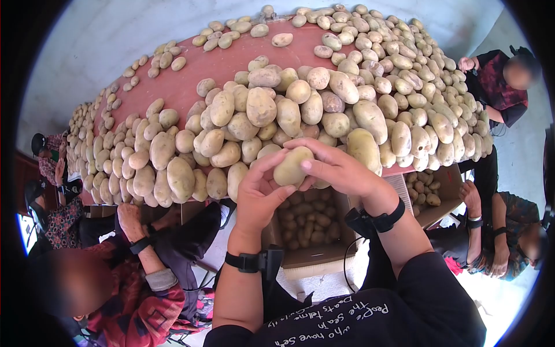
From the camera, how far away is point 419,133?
336 millimetres

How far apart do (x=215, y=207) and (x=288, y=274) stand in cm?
38.5

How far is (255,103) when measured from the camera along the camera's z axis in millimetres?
307

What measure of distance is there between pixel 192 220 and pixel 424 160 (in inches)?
31.57

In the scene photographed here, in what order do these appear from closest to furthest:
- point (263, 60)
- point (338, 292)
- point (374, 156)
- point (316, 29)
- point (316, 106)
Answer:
point (374, 156)
point (316, 106)
point (263, 60)
point (316, 29)
point (338, 292)

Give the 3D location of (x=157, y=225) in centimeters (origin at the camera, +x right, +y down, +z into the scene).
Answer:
(-50.2, 21.9, 53.3)

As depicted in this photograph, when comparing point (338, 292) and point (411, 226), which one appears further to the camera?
point (338, 292)

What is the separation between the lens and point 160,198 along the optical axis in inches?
13.93

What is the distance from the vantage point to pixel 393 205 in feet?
0.798

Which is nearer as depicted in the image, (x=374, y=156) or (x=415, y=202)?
(x=374, y=156)

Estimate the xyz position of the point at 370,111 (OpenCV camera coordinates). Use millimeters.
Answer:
(187, -129, 351)

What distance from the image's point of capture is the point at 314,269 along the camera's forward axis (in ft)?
1.780

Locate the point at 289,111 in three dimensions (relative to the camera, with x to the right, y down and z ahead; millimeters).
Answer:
(5, -110, 324)

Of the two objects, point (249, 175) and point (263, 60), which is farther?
point (263, 60)

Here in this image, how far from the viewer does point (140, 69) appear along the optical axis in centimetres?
58.1

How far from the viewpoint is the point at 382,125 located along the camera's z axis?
1.152 ft

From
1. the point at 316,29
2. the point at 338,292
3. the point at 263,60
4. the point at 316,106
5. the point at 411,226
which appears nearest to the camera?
the point at 411,226

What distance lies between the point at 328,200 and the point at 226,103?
60.1 cm

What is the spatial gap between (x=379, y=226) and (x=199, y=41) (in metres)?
0.857

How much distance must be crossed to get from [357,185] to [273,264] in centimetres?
20.6

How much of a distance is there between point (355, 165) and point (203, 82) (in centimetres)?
46.9

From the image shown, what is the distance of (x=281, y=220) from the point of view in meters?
0.758

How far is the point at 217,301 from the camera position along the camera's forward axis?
0.805 feet
